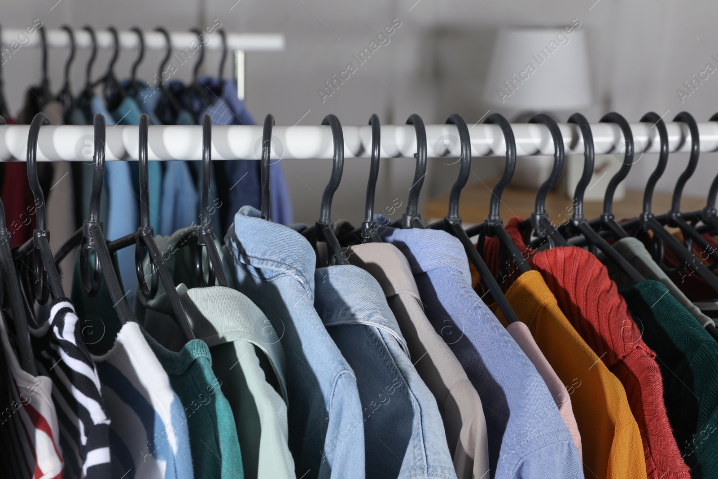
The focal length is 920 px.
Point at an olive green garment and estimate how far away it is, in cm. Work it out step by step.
Pixel: (647, 272)
Opposite edges: (614, 248), (714, 324)
Span in pixels = √((714 − 614)² + (324 − 248)²) = 126 px
Actual span ≈ 14.2 cm
Distance = focal length × actual span ÷ span in pixels = 920 × 14.2 ÷ 126 = 103.7 cm
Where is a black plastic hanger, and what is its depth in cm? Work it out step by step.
Pixel: (150, 243)
Opposite edges: (142, 116), (186, 340)
Span in pixels = √((186 − 142)² + (340 − 116)²) = 228 px
Actual span ≈ 22.8 cm
Distance = focal length × actual span ÷ span in pixels = 920 × 22.8 ÷ 228 = 92.0 cm
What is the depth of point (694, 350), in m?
0.908
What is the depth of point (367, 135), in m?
0.975
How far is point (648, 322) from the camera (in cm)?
96.2
